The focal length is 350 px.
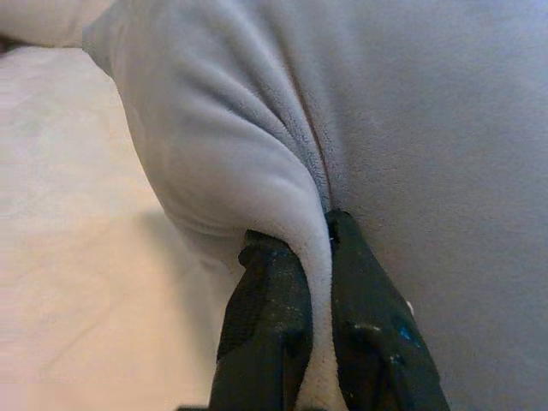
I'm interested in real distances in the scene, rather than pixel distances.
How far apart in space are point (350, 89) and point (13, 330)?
349mm

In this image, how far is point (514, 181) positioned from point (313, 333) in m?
0.062

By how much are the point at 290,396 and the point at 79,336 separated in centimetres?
29.9

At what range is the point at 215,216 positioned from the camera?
0.090m

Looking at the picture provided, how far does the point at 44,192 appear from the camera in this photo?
0.446 m

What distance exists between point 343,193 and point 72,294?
0.326m

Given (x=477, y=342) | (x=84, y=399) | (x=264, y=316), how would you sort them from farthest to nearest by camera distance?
(x=84, y=399)
(x=477, y=342)
(x=264, y=316)

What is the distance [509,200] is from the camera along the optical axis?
0.276ft

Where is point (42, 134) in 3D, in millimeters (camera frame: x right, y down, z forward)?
(-377, -115, 561)

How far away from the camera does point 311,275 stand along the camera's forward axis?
0.068 metres

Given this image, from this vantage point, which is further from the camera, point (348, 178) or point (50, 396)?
point (50, 396)

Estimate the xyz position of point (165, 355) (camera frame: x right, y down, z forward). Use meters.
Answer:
(-0.091, 0.123, 0.286)

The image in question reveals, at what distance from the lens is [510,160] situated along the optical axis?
0.086m

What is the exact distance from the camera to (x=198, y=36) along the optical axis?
9.4 cm

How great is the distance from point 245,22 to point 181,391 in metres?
0.264

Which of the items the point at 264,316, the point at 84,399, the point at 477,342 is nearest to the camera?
the point at 264,316

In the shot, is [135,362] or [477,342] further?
[135,362]

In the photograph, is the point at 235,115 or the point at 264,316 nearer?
the point at 264,316

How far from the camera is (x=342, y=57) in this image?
3.66 inches

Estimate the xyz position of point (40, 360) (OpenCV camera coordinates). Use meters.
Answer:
(-0.189, 0.124, 0.280)

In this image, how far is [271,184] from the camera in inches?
3.13

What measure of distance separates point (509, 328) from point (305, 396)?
2.02 inches

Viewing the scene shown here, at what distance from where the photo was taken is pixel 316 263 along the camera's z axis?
2.72 inches
